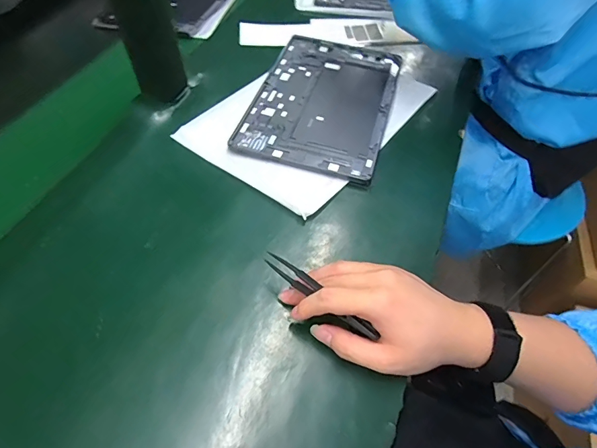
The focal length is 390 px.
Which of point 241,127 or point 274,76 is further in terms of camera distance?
point 274,76

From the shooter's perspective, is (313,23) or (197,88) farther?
(313,23)

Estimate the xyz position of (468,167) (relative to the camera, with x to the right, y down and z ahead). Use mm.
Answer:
(268, -88, 611)

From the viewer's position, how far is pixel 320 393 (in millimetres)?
302

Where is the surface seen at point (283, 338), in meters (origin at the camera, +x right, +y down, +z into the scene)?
(-0.013, 0.096, 0.326)

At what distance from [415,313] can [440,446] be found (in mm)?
196

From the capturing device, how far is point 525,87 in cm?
52.8

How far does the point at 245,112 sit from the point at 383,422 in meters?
0.367

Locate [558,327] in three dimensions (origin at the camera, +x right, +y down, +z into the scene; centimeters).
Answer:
(21.7, 8.7, 32.4)

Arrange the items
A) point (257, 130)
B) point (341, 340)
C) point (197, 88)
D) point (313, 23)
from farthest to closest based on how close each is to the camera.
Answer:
1. point (313, 23)
2. point (197, 88)
3. point (257, 130)
4. point (341, 340)

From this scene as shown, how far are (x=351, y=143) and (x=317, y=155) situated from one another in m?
0.046

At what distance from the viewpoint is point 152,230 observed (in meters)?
0.384

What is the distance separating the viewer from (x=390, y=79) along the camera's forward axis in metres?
0.533

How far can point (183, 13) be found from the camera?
641 millimetres

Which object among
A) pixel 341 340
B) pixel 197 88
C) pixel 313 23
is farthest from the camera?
pixel 313 23

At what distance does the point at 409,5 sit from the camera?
448mm

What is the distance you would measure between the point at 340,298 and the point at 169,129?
11.96 inches

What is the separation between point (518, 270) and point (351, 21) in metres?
0.891

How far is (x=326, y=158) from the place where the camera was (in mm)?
441

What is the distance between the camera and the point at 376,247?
0.384 metres

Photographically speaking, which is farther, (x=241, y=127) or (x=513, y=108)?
(x=513, y=108)

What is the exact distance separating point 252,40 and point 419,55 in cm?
25.0

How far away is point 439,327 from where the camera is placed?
29.1 centimetres
